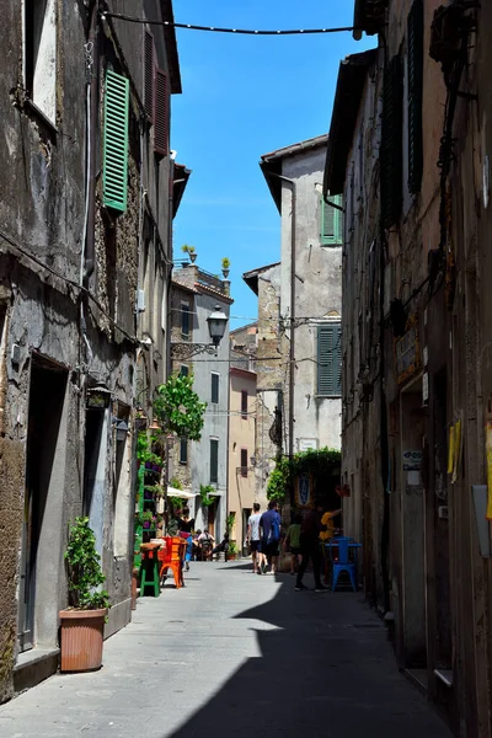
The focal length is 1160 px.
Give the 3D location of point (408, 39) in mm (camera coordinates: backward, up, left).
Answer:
(-10094, 2862, -1418)

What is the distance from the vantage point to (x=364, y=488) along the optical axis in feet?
62.7

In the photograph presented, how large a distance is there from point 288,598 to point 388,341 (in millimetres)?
7916

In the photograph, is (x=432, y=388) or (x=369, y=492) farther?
(x=369, y=492)

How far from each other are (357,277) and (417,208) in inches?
467

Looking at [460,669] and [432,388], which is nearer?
[460,669]

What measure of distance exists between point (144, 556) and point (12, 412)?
31.2 feet

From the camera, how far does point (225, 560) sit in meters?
39.3

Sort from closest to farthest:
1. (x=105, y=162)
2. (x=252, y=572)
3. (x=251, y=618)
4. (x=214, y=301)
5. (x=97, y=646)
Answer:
(x=97, y=646) < (x=105, y=162) < (x=251, y=618) < (x=252, y=572) < (x=214, y=301)

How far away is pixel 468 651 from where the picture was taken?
21.8 feet

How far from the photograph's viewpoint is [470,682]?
6.63m

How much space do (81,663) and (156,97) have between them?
12996 millimetres

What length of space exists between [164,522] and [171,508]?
4.42 metres

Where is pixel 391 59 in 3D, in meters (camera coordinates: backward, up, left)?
(-11.65, 3.11, -1.46)

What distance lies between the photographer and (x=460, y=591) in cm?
691

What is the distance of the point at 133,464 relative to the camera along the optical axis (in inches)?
582

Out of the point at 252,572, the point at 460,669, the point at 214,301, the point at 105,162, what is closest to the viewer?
the point at 460,669

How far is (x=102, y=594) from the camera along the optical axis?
35.0 ft

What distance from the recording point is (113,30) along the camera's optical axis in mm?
13125

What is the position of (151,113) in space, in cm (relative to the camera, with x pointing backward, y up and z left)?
(-1934, 425, 157)

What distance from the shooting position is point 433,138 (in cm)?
867

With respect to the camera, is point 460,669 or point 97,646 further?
point 97,646

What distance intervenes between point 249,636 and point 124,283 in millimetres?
4584
